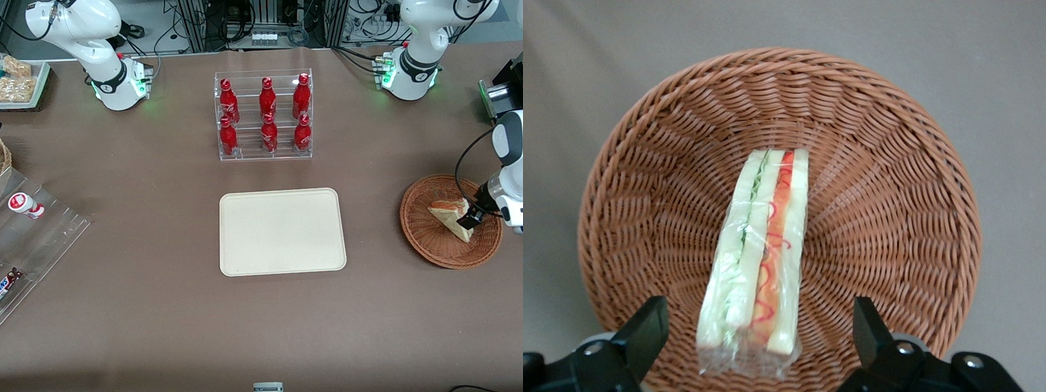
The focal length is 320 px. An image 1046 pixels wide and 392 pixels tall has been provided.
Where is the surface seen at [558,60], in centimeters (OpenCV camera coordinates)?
(-19.3, -11.9, 26.7)

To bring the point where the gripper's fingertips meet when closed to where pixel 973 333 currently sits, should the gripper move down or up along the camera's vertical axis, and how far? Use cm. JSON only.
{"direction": "down", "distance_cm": 7.0}

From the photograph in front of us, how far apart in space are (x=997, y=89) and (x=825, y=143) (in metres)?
0.144

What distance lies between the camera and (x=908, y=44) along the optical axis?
0.250 meters

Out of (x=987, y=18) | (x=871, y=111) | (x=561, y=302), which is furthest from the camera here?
(x=561, y=302)

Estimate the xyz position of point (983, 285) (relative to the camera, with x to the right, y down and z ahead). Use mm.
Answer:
(176, 76, 281)

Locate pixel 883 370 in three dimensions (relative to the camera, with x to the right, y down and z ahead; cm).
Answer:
(2.8, 4.9, 9.2)

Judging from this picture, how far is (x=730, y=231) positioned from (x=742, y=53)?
116 millimetres

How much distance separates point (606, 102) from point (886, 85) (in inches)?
9.05

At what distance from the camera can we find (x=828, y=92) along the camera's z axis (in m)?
0.222

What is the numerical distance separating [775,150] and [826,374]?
0.642 ft

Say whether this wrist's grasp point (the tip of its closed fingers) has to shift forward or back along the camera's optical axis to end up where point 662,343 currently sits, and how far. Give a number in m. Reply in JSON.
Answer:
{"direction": "back", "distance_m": 0.021}

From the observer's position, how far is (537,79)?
271 millimetres

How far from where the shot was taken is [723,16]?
0.254 m

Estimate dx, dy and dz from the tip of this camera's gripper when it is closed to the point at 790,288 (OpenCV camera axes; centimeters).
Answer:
(1.4, -0.3, 1.3)

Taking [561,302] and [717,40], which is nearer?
[717,40]

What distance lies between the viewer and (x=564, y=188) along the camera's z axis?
0.943 ft

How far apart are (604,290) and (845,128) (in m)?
0.224

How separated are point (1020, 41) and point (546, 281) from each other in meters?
0.464

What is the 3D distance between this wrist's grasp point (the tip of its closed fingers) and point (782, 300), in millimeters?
12

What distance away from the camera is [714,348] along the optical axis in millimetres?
157

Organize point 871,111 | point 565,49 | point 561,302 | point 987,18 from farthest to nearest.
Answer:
point 561,302 > point 565,49 > point 987,18 > point 871,111

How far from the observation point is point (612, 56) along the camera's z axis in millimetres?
264

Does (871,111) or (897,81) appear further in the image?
(897,81)

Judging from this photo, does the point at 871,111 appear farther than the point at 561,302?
No

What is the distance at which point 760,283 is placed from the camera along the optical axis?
0.172 metres

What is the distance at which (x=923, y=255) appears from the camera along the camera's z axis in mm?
253
